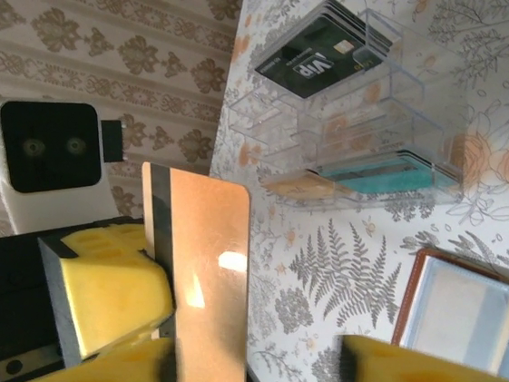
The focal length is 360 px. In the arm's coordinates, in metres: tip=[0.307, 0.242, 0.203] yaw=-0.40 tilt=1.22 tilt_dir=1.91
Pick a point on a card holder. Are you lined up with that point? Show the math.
Card holder: at (470, 309)
Where the gripper would land if it went straight down: (259, 352)
Gap right in the image ≈ -0.049 m, ignoring height (the point only appears right of the landing spot because of the viewpoint)
Gap up in the image ≈ 0.017 m
Image right, in the arm's axes = (cos(yaw), sin(yaw)) = (cos(-0.40), sin(-0.40)) = (0.921, -0.389)
Image up, in the arm's axes = (-sin(yaw), cos(yaw)) = (0.389, 0.921)
Move = gap right · image right + gap up · image up = -0.049 · (0.921, -0.389) + 0.017 · (0.389, 0.921) = (-0.039, 0.035) m
Target = tip + move = (0.307, 0.242) + (-0.039, 0.035) = (0.268, 0.277) m
Distance to move = √((-0.039)² + 0.035²) = 0.052 m
Lined up (within 0.02 m)? 0.052 ≥ 0.02, so no
